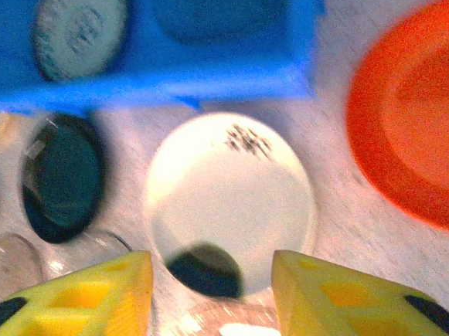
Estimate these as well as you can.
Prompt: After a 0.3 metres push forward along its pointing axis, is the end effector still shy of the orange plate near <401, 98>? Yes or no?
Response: No.

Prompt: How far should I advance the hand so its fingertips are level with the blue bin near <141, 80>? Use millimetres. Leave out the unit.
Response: 126

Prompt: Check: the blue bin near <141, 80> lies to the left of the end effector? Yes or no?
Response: Yes.

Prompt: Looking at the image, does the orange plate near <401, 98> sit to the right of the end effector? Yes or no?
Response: Yes.

